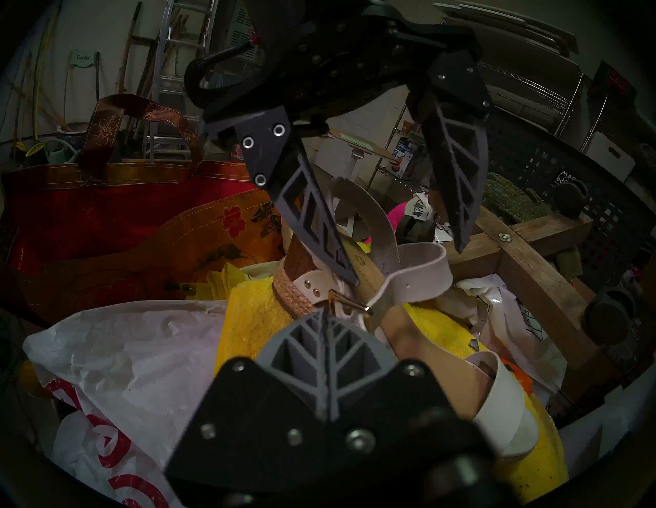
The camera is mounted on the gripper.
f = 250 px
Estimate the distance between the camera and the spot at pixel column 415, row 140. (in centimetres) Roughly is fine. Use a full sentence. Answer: The spot at pixel column 415, row 140 sits about 207 cm away.
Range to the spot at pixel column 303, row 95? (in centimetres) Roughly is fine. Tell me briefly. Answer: About 12 cm from the camera.
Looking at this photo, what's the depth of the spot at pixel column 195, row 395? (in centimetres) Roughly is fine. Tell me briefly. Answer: Its depth is about 12 cm.
